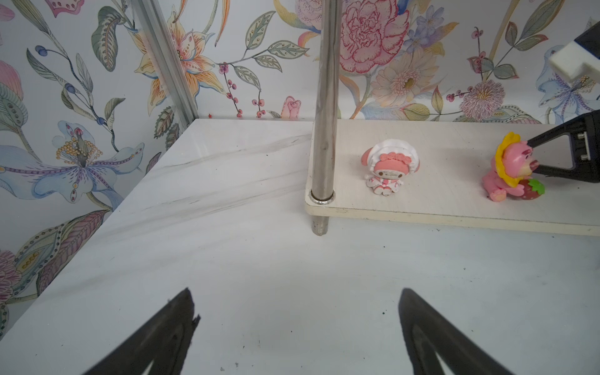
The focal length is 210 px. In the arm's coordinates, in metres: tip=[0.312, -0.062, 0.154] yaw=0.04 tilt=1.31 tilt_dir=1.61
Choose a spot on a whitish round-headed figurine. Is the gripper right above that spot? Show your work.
Whitish round-headed figurine: pixel (390, 159)
Spot straight below the gripper: (300, 367)
Gap right in the picture ≈ 0.096 m
Gap up in the picture ≈ 0.137 m
Picture right, in the arm's axes = (cos(yaw), sin(yaw)) = (cos(0.04), sin(0.04)) = (0.999, 0.040)
Picture up, in the arm's axes = (-sin(yaw), cos(yaw)) = (-0.040, 0.999)
Move = gap right × picture right + gap up × picture up = 0.096 × (0.999, 0.040) + 0.137 × (-0.040, 0.999) = (0.090, 0.141) m
New position = tip + move = (0.312, -0.062) + (0.090, 0.141) = (0.402, 0.079) m
Distance to move = √(0.090² + 0.141²) = 0.167 m
Lined up (within 0.02 m)? 0.167 ≥ 0.02, so no
